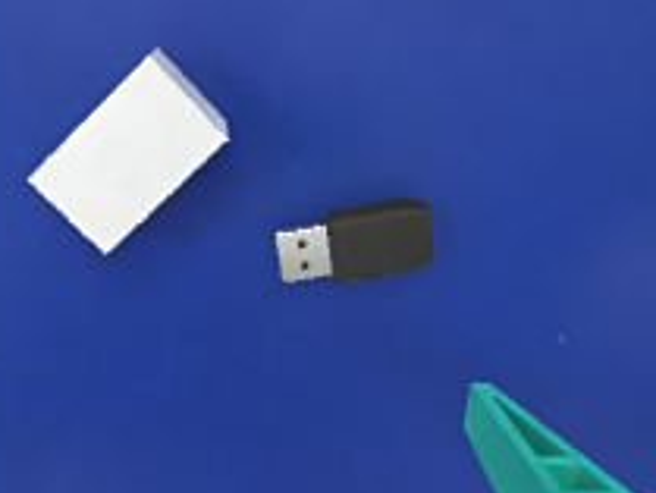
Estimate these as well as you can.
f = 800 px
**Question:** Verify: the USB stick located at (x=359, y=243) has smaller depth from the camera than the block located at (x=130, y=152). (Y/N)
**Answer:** N

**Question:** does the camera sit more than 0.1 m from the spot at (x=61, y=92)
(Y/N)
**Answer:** Y

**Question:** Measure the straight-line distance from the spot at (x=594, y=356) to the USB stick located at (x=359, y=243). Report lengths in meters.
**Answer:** 0.073 m

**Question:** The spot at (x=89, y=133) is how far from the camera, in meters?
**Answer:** 0.158 m

